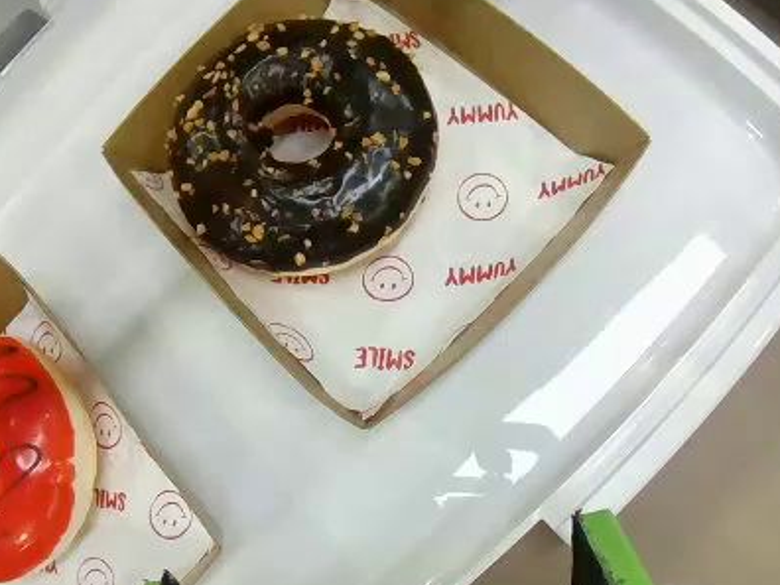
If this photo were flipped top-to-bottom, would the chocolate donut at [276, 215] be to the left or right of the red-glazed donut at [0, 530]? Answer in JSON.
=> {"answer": "right"}
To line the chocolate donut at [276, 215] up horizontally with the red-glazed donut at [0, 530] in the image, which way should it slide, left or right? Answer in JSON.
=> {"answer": "left"}
